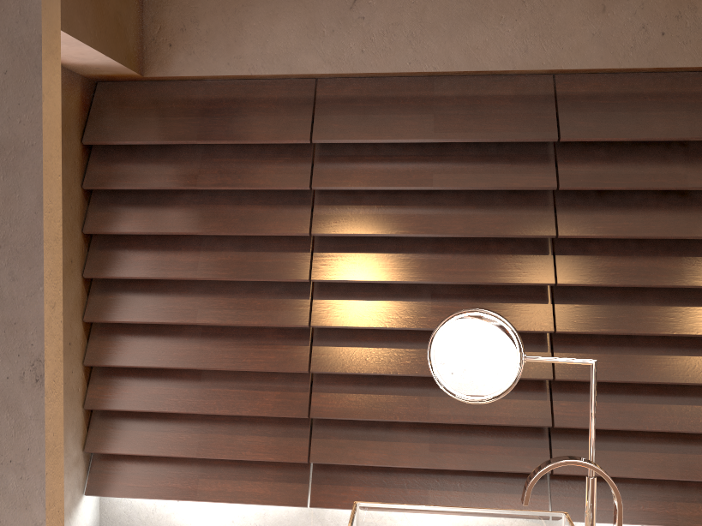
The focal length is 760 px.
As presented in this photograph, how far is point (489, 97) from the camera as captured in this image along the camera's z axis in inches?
123

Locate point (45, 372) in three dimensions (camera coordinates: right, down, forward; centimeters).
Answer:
(-77, 28, 190)

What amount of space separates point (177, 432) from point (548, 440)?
155cm

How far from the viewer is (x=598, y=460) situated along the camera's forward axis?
10.1 ft

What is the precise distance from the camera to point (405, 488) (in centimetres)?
316

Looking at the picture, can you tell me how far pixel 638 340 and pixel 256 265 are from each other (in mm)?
1576

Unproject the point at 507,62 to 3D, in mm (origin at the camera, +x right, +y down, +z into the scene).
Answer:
(627, -809, 3087)

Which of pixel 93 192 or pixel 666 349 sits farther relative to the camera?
pixel 93 192

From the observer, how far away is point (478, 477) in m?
3.16

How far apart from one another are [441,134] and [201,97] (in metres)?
1.04

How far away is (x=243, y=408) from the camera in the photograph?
3.17 m

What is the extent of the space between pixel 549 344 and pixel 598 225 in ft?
1.69

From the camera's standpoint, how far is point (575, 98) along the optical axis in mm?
3085

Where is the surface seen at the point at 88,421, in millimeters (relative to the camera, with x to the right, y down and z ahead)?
(-1151, 694, 3299)

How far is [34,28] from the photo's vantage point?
186 centimetres

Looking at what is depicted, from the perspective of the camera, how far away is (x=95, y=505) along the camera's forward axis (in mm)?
3379

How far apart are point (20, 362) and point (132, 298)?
135 centimetres

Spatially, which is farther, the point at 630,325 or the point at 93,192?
the point at 93,192

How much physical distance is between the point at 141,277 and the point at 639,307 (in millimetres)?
2038

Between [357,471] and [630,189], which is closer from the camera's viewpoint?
[630,189]

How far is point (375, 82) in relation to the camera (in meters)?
3.21
